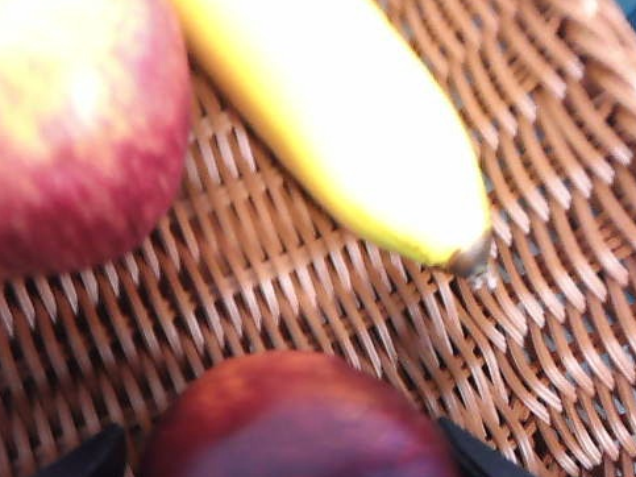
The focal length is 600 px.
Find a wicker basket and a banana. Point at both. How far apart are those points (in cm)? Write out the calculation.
Wicker basket: at (587, 241), depth ≈ 13.1 cm
Banana: at (350, 108), depth ≈ 12.4 cm
Gap in the image plane ≈ 5.9 cm
Depth gap = 13.1 − 12.4 = 0.7 cm
Distance = √(gap in the image plane² + depth gap²) = √(5.9² + 0.7²) = 5.9 cm
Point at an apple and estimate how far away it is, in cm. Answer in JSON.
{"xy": [8, 121], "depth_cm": 8.9}
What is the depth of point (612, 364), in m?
0.135
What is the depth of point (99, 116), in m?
0.098
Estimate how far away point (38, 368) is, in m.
0.140
